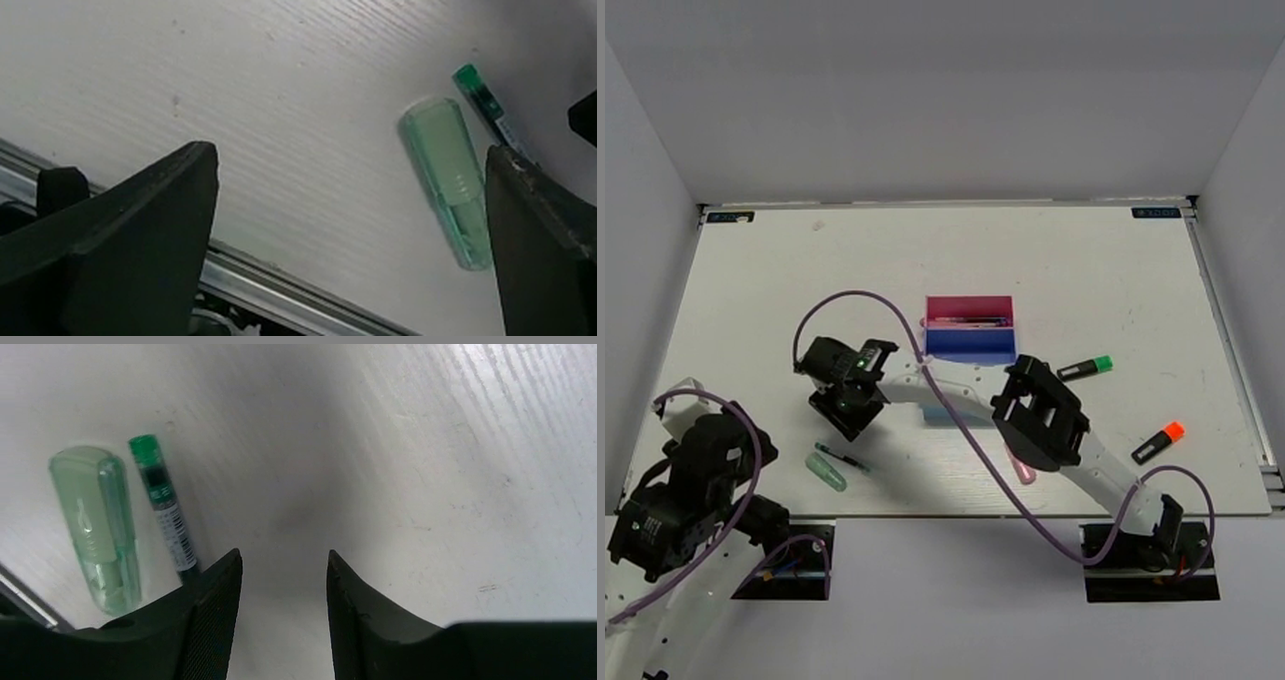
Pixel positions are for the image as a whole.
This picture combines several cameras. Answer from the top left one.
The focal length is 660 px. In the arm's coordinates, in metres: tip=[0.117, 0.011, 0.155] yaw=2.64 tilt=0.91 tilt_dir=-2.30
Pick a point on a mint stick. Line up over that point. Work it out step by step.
Mint stick: at (447, 178)
Going straight down, the gripper lands at: (267, 120)
Gap right in the image ~ 0.082 m
Gap up in the image ~ -0.028 m
Image right, in the arm's axes = (cos(yaw), sin(yaw)) = (cos(2.64), sin(2.64)) = (-0.877, 0.481)
Image up, in the arm's axes = (-sin(yaw), cos(yaw)) = (-0.481, -0.877)
Move = gap right * image right + gap up * image up = 0.082 * (-0.877, 0.481) + (-0.028) * (-0.481, -0.877) = (-0.058, 0.064) m
Target = tip + move = (0.117, 0.011) + (-0.058, 0.064) = (0.059, 0.075) m
Length of the move = sqrt((-0.058)**2 + 0.064**2) = 0.086 m
Already lined up (within 0.02 m)? 0.086 >= 0.02, so no
